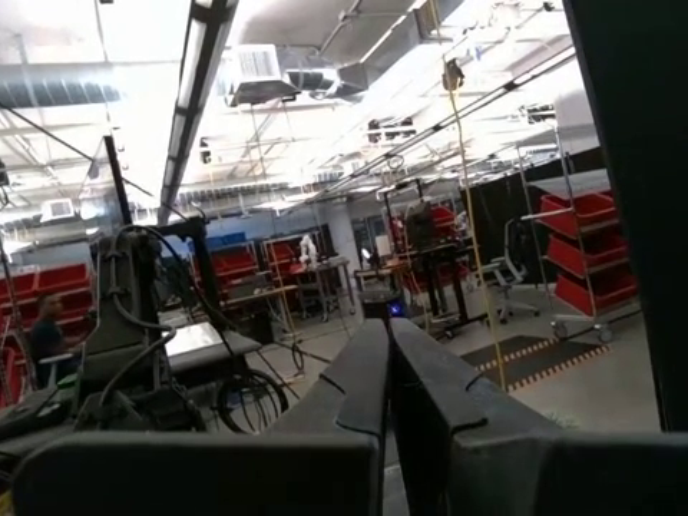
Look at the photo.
Of the point at <16, 69> and the point at <513, 195>, nearest the camera position is the point at <16, 69>.
Measured from the camera, the point at <422, 166> sits behind the point at <647, 65> by 489 cm.
From the lens, the point at <247, 68> is about 380 cm away.
